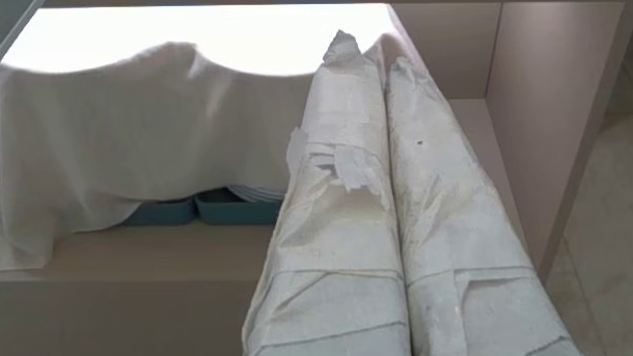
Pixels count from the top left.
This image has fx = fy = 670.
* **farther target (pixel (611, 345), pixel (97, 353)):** pixel (611, 345)
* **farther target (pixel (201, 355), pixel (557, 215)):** pixel (201, 355)
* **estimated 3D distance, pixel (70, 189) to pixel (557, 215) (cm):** 58.6
